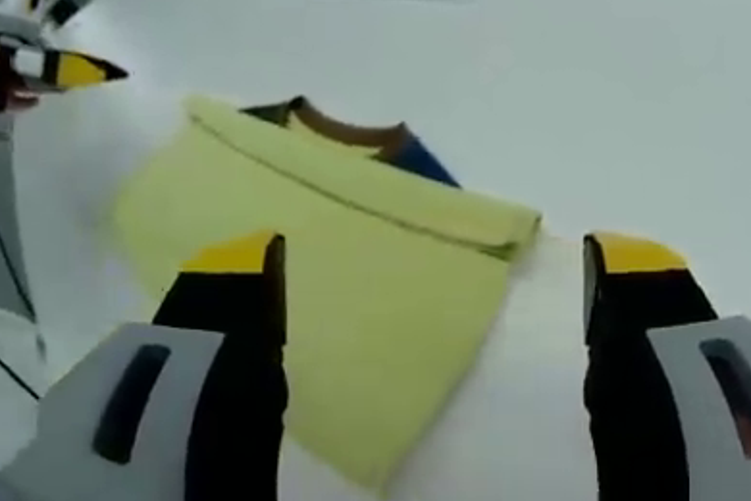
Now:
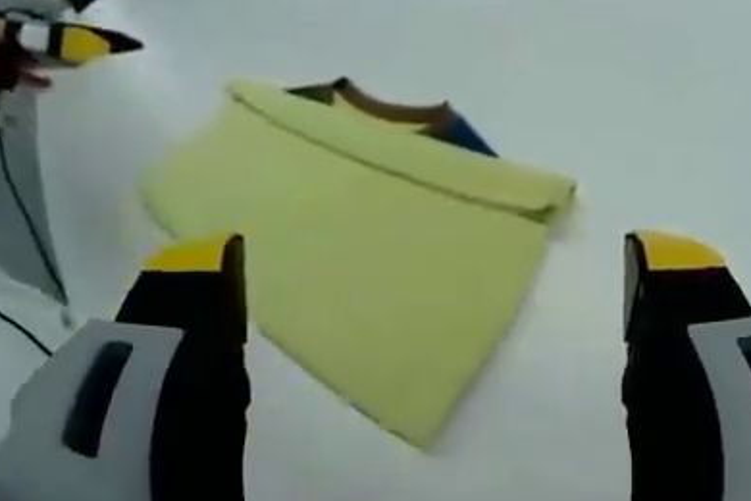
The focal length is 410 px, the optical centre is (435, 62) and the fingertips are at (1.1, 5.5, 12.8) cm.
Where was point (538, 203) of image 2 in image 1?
[498, 239]
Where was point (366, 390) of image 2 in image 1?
[321, 430]
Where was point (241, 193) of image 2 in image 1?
[201, 220]
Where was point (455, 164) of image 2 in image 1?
[409, 193]
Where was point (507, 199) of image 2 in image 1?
[465, 233]
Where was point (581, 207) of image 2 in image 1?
[548, 238]
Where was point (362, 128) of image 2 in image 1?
[317, 151]
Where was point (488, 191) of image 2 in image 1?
[444, 224]
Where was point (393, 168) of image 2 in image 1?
[346, 196]
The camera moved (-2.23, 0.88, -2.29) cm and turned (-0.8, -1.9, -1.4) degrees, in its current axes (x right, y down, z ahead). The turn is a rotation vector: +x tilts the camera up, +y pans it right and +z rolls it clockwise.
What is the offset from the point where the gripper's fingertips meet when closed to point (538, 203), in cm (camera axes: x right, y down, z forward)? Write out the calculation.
Match in image 1: (498, 239)
Lens distortion: small
Corrected for the turn = (498, 239) rotated by (0.8, 1.9, 1.4) degrees = (507, 235)
Disparity in y = 235 - 203 = 32 px
Pixels from centre = 235 - 62 = 173 px
Depth = (focal length * move down - pixels from centre * move ahead) / disparity = (410 * 0.88 - 173 * (-2.29)) / 32 = (360.8 - (-396.17)) / 32 = 756.97 / 32 = 23.7 cm
Right of the camera ≈ 6.4 cm
Down from the camera ≈ 8.7 cm
Offset = (right, down, depth) - fingertips = (6.4, 8.7, 23.7) - (1.1, 5.5, 12.8) = (5.3, 3.2, 10.9) cm
Between the fingers? no
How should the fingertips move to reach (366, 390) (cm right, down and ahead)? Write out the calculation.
Match in image 1: (321, 430)
Lens distortion: too large to triangulate
Depth ≈ 16.8 cm
Right of the camera ≈ -3.7 cm
Down from the camera ≈ 17.9 cm
Offset = (right, down, depth) - fingertips = (-3.7, 17.9, 16.8) - (1.1, 5.5, 12.8) = (-4.8, 12.4, 4.0) cm
Between the fingers? no
